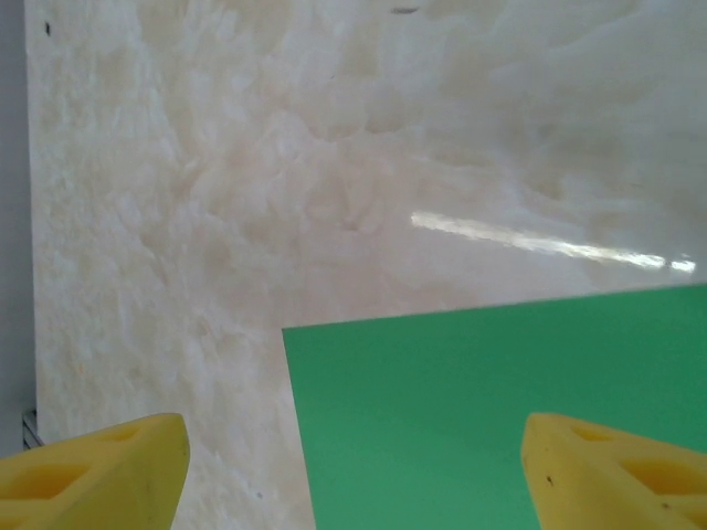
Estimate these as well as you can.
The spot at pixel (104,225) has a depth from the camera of 36.8 cm.
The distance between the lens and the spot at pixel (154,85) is 29.8 cm.
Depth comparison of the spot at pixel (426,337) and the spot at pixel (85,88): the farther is the spot at pixel (85,88).
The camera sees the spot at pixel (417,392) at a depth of 18.4 cm.
